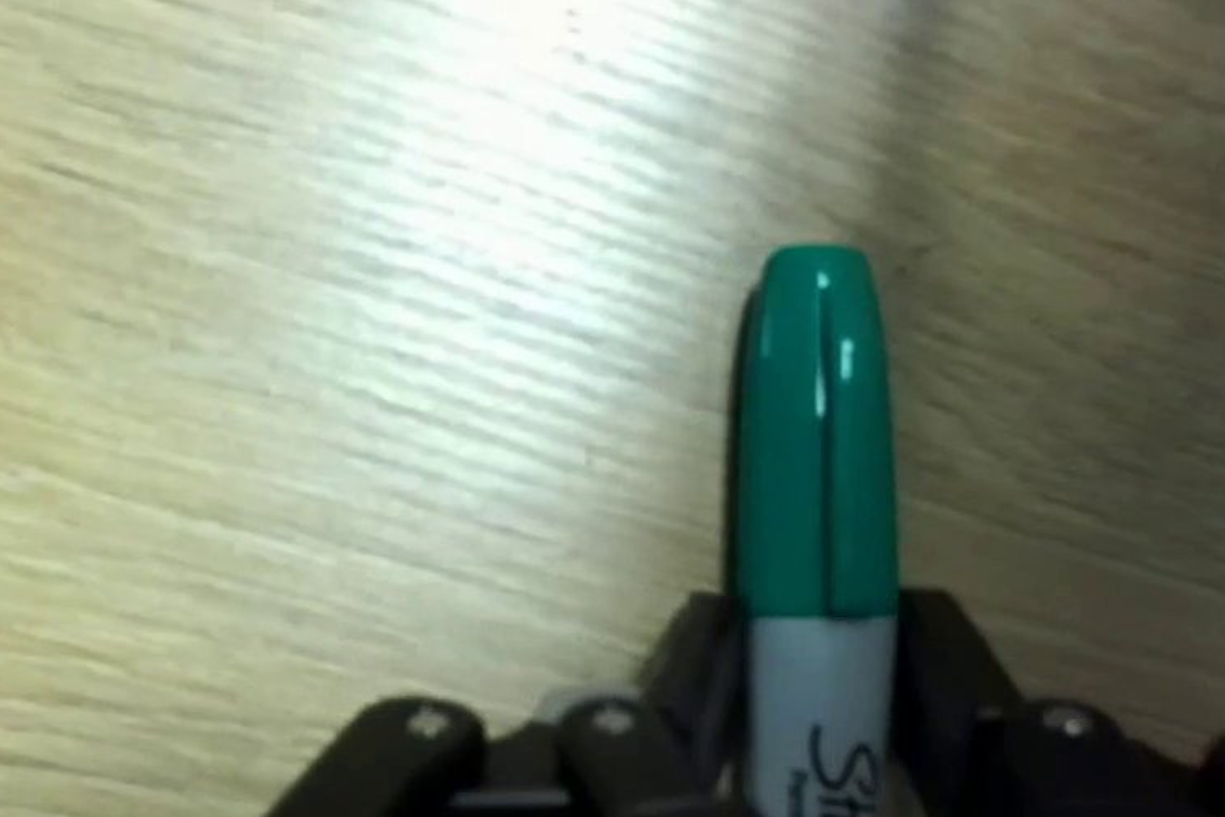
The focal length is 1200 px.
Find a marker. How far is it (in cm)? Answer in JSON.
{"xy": [816, 567], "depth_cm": 16.0}
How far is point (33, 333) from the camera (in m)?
0.171
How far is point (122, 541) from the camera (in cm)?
17.2
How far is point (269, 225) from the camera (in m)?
0.175
